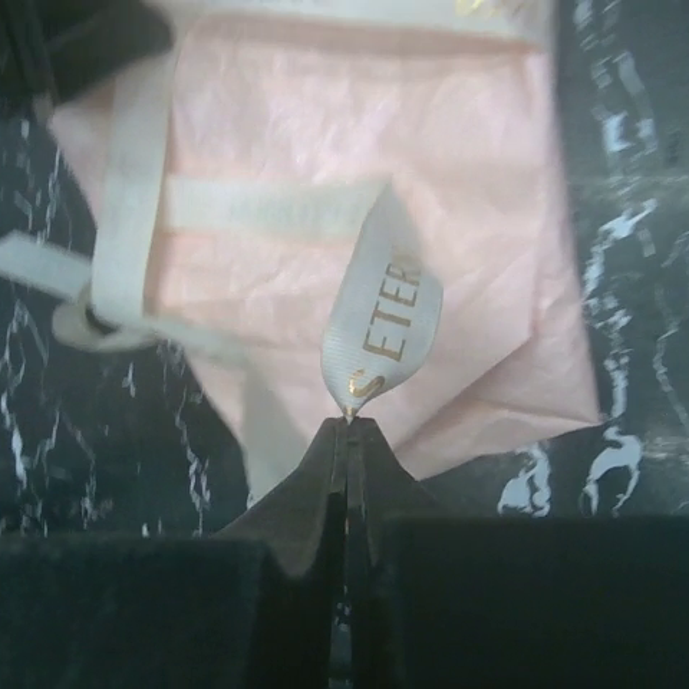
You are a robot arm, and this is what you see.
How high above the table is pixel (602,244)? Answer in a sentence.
Its height is 0.0cm.
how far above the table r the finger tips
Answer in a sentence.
The drop is 15.4cm.
